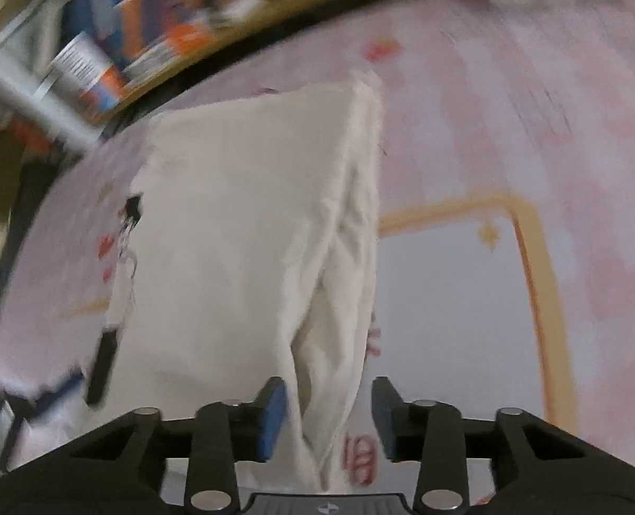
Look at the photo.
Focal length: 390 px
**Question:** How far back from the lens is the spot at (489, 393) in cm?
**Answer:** 15.1 cm

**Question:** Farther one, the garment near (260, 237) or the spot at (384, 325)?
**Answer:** The garment near (260, 237)

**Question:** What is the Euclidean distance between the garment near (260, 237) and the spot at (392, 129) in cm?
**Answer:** 11.8 cm

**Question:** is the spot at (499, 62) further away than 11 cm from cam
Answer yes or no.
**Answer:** Yes

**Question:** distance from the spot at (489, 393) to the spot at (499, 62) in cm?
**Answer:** 23.5 cm

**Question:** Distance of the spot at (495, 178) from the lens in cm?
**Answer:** 20.2 cm

